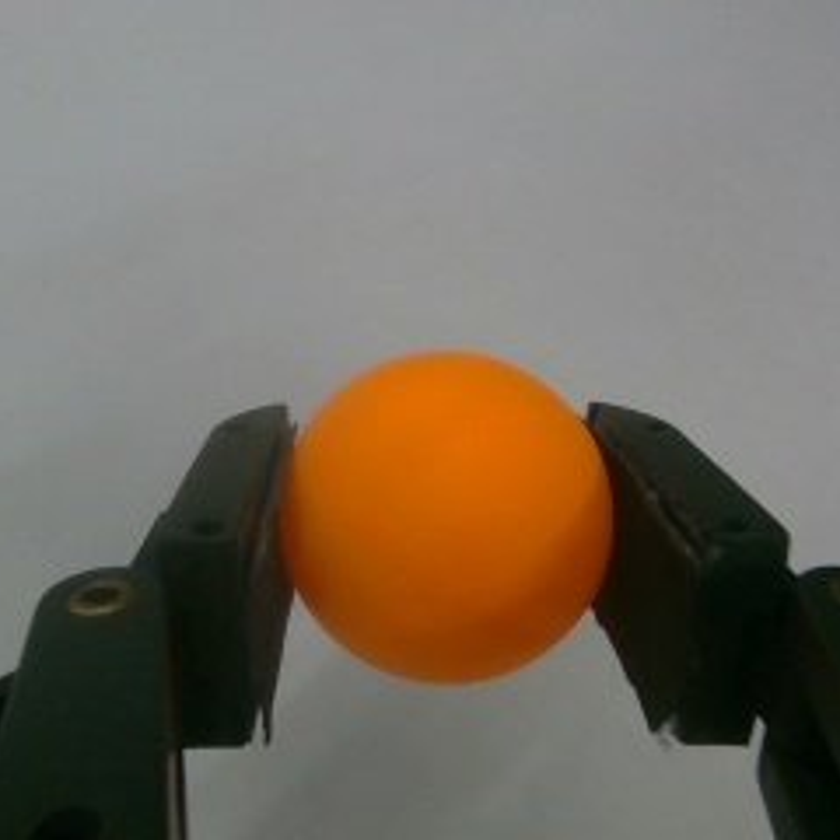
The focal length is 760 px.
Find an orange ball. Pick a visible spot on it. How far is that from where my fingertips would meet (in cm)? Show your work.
Where the fingertips would meet: at (429, 470), depth: about 11.4 cm
Orange ball: at (449, 488), depth: about 6.9 cm
Forward = object depth - fingertip depth = 6.9 - 11.4 = -4.5 cm
Right of the fingertips: about -0.2 cm
Down from the fingertips: about -0.1 cm
Total distance = sqrt(forward^2 + right^2 + down^2) = sqrt((-4.5)^2 + (-0.2)^2 + (-0.1)^2) = 4.5 cm
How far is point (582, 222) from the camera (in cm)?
25.1
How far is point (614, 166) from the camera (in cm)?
26.8
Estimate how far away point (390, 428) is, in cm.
7.2
